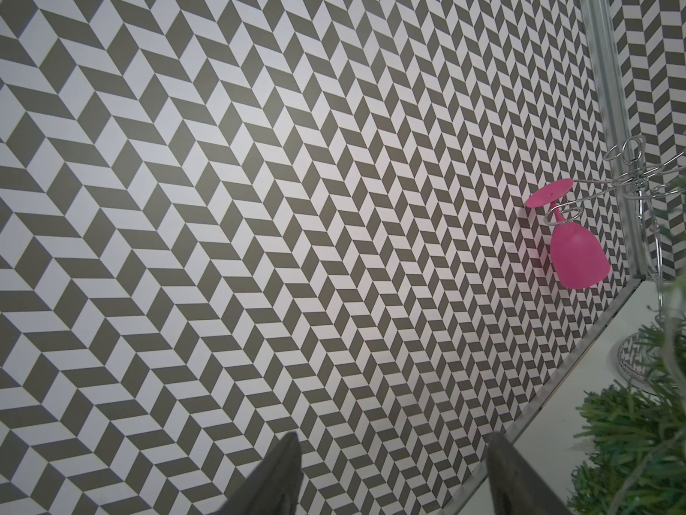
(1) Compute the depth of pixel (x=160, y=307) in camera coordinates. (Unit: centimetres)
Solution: 32.9 centimetres
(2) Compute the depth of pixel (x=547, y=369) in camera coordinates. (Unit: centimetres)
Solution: 53.7 centimetres
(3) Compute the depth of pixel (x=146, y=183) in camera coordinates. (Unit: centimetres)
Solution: 31.8 centimetres
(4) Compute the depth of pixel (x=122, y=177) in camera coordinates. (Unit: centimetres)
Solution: 31.2 centimetres
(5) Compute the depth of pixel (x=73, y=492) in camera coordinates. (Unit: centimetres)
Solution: 31.1 centimetres
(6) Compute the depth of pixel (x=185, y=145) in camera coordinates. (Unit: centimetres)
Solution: 32.8 centimetres
